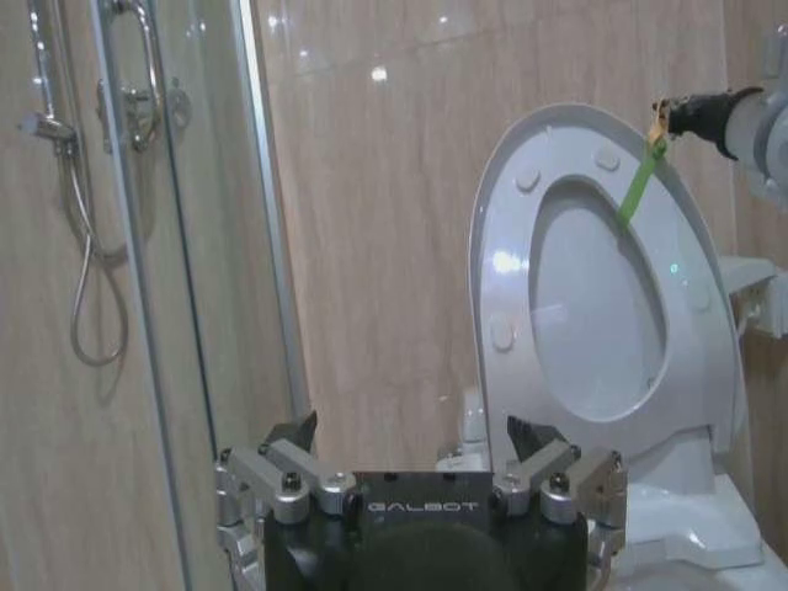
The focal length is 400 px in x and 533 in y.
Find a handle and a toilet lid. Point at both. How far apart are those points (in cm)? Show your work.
Handle: at (145, 132), depth ≈ 60.3 cm
Toilet lid: at (603, 319), depth ≈ 68.5 cm
Difference in the image plane ≈ 77.1 cm
Depth difference = 68.5 − 60.3 = 8.2 cm
Straight-line distance = √(difference in the image plane² + depth difference²) = √(77.1² + 8.2²) = 77.5 cm
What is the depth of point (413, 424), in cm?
101.2
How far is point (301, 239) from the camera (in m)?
1.018
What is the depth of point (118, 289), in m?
1.056
